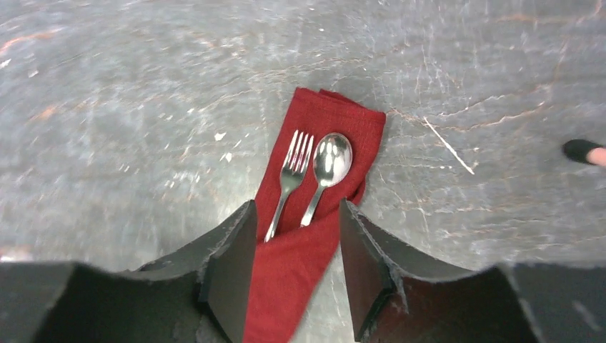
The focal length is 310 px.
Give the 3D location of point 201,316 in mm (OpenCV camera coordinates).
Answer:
(-22, 31, 66)

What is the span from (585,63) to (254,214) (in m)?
0.33

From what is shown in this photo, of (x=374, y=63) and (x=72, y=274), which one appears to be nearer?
(x=72, y=274)

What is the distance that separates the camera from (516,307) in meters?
0.03

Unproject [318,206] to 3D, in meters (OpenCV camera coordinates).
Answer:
(0.016, 0.031, 0.289)

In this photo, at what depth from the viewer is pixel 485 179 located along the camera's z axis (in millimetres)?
283

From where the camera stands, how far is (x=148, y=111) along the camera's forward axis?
13.83 inches

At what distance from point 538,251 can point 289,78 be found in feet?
0.93

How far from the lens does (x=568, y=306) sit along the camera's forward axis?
0.103 ft

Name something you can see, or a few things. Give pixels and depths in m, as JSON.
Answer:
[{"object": "case", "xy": [287, 275], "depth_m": 0.285}]

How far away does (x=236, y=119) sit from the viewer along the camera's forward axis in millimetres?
331

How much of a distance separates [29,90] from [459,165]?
0.51 m

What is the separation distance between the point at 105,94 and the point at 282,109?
21.8cm

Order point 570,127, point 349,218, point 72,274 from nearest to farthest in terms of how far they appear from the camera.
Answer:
point 72,274 < point 349,218 < point 570,127

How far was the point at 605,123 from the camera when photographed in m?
0.27

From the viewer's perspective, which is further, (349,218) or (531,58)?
(531,58)

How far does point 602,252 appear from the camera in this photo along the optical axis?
263 millimetres

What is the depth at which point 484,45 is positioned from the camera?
292mm
